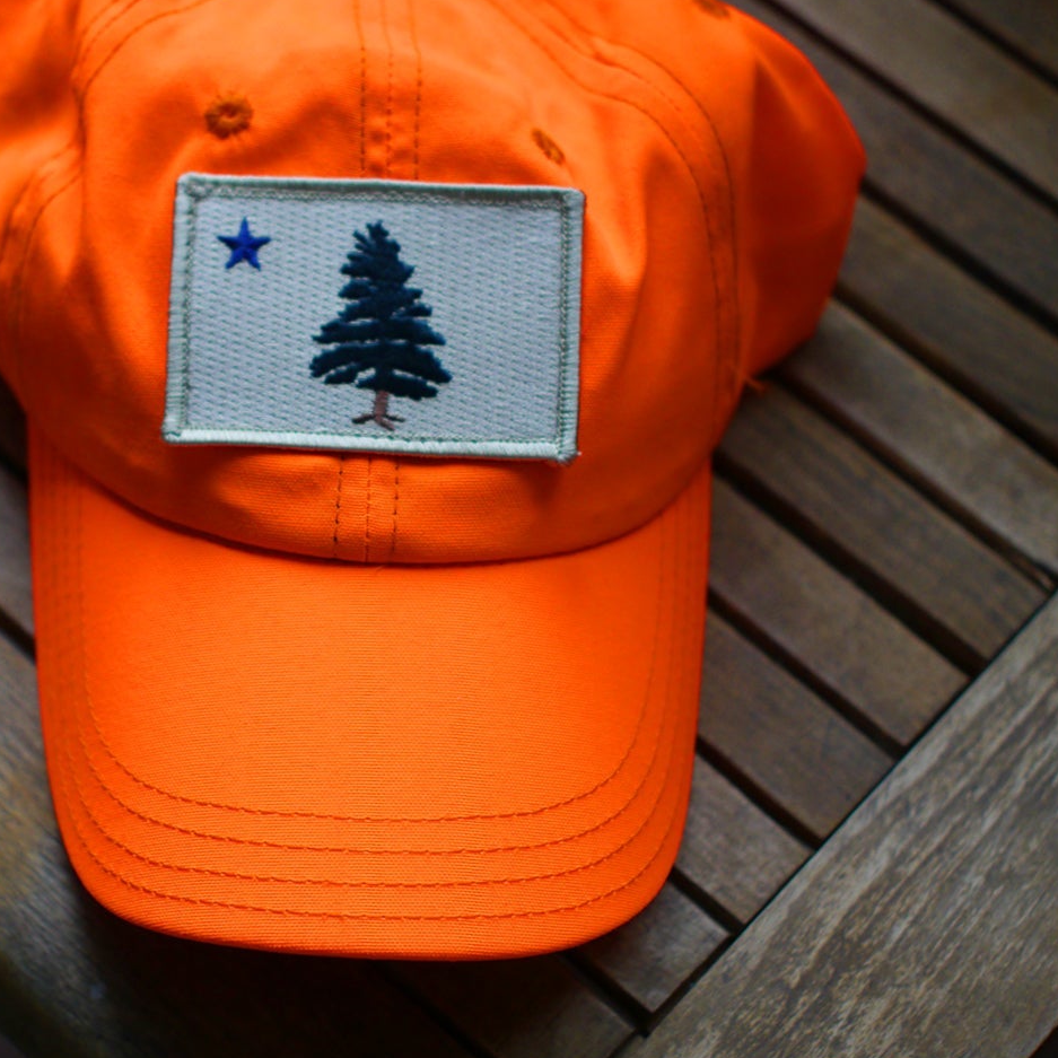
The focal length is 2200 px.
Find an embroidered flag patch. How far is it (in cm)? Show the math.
Pixel: (376, 316)
Endpoints: (172, 308), (577, 324)
Span in the image = sqrt((577 - 172)^2 + (324 - 308)^2) = 405 px
Actual span ≈ 9.0 cm
Distance from the camera = focal length * actual span / span in the image = 2200 * 9.0 / 405 = 48.9 cm
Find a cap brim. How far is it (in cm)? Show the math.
Pixel: (367, 728)
Endpoints: (42, 705), (691, 758)
Span in the image = sqrt((691 - 42)^2 + (758 - 705)^2) = 651 px
Actual span ≈ 14.5 cm
Distance from the camera = focal length * actual span / span in the image = 2200 * 14.5 / 651 = 49.0 cm
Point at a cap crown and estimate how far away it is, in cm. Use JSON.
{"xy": [373, 104], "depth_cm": 49.3}
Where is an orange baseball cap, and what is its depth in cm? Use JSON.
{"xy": [373, 394], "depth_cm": 48.6}
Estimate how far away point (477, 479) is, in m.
0.490
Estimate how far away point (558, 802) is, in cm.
49.1
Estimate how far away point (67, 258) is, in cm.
50.3
